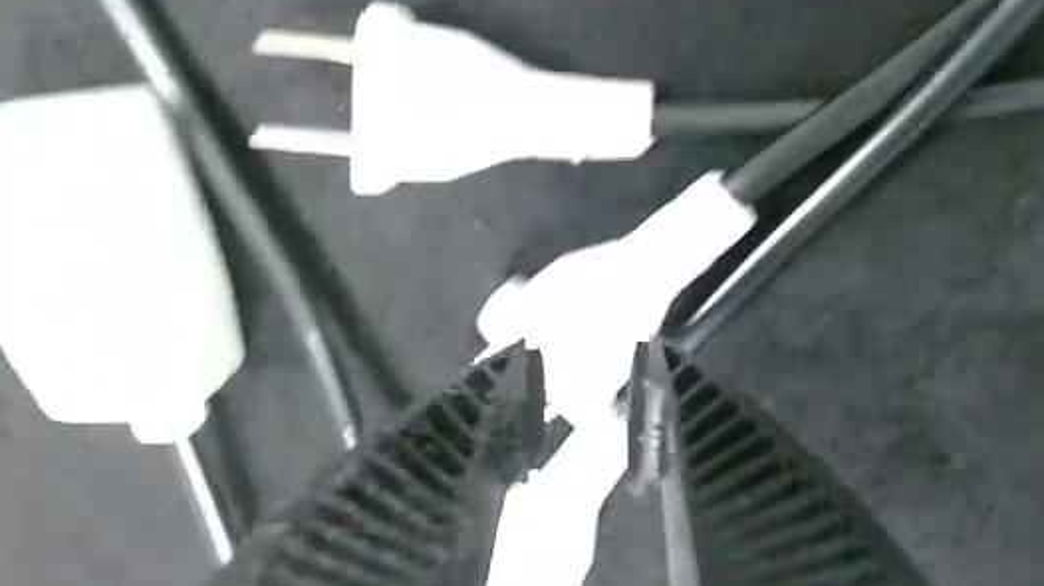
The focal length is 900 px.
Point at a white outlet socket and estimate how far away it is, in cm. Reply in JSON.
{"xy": [96, 263], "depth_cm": 13.5}
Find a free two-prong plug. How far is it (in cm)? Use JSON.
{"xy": [459, 104], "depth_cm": 12.3}
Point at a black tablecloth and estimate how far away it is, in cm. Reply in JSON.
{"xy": [1015, 382], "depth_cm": 12.9}
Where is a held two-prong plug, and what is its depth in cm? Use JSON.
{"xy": [588, 306], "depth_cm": 13.0}
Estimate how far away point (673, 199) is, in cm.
12.9
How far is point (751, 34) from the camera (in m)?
0.118
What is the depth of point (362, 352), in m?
0.149
